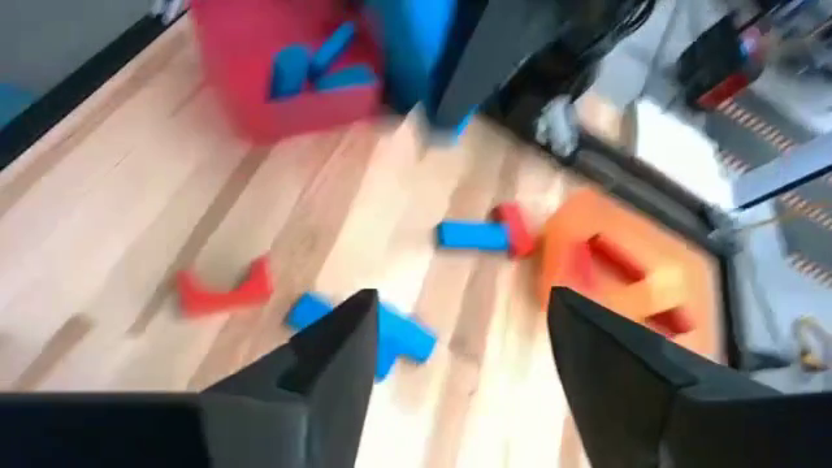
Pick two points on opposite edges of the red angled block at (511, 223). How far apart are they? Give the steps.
True size ≈ 6.0 cm
Endpoints: (502, 205), (527, 255)
Size in pixels = √((527 − 502)² + (255 − 205)²) = 56 px
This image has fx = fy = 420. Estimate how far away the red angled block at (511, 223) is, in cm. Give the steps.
Distance from the camera = focal length × true size / size in pixels = 420 × 6.0 / 56 = 45.0 cm
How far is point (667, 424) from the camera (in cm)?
6.1
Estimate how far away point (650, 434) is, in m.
0.065
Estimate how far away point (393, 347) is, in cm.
34.4
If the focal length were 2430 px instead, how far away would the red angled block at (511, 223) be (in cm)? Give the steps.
Distance from the camera = focal length × true size / size in pixels = 2430 × 6.0 / 56 = 260.4 cm
